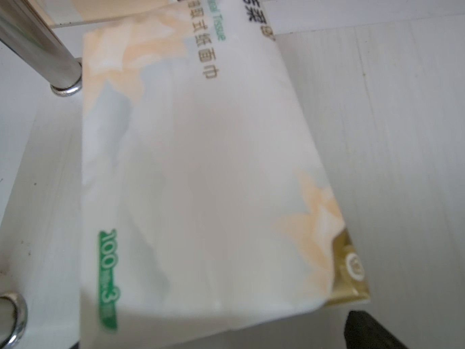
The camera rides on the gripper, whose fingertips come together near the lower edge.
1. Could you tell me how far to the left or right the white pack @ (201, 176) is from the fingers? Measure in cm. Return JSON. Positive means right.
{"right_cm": -1.1}
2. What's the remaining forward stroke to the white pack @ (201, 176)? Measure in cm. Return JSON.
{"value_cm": 1.3}
